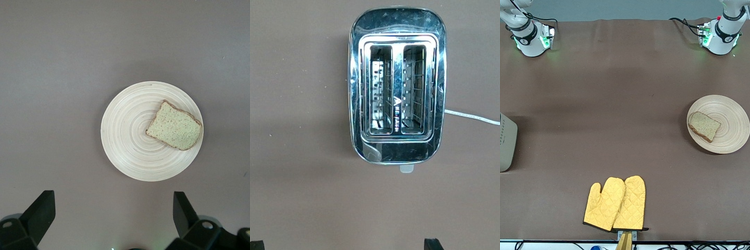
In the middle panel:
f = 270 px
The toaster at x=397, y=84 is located 12.1 inches from the end effector's fingertips.
